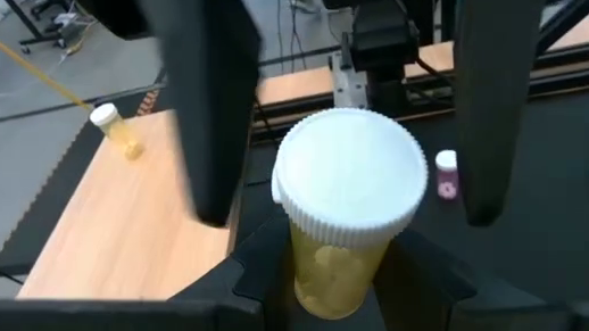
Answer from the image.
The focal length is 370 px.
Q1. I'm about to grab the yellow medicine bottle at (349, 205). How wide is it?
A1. 2.3 cm

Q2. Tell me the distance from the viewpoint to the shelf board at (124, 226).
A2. 34.1 cm

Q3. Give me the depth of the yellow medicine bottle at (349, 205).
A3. 5.9 cm

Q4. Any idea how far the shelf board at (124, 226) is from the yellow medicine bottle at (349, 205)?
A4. 33.2 cm

